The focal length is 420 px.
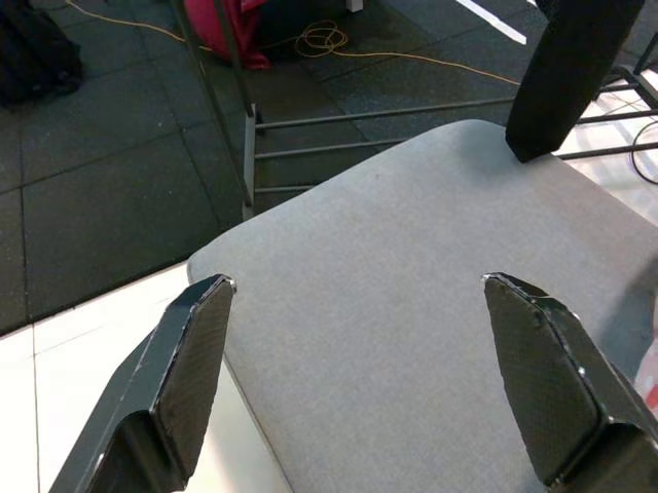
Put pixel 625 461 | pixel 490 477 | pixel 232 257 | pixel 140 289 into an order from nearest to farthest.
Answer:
pixel 625 461
pixel 490 477
pixel 232 257
pixel 140 289

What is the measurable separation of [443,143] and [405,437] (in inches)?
16.69

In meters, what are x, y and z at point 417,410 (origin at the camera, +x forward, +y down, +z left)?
(0.430, 0.171, -0.088)

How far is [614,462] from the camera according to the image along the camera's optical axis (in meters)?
0.07

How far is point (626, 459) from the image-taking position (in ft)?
0.21

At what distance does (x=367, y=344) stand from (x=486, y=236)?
218 millimetres

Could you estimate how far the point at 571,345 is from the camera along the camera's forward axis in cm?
7.7

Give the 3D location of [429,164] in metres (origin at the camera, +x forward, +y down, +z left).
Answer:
(0.614, -0.118, -0.142)

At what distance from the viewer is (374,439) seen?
0.42m

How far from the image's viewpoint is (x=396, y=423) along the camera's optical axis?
1.392 feet

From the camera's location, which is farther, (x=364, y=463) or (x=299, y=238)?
(x=299, y=238)

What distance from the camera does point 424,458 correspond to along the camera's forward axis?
404 mm

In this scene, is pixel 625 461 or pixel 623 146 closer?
pixel 625 461

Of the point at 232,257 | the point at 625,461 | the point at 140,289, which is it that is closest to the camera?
the point at 625,461

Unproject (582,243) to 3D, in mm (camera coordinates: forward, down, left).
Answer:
(533, -1, -321)

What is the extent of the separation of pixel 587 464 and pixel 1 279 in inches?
51.65

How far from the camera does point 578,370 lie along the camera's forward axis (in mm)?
73

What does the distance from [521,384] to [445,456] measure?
0.36 metres

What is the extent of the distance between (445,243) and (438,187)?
0.09 m

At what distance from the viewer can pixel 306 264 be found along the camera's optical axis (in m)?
0.54

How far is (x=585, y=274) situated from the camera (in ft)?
1.65

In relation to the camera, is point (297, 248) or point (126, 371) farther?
point (297, 248)
